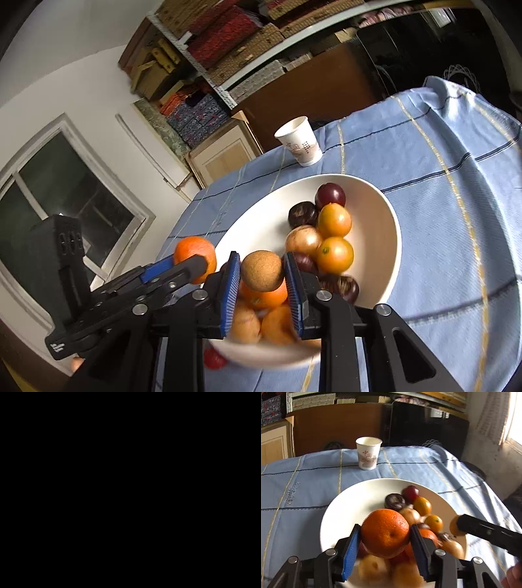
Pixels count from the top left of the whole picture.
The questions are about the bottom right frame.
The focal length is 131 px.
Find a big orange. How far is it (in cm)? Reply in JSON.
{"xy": [386, 533], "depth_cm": 10.3}
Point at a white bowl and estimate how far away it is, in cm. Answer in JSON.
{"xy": [344, 517], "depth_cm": 23.1}
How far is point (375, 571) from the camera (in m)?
0.14
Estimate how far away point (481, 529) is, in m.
0.10
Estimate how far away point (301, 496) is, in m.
0.28
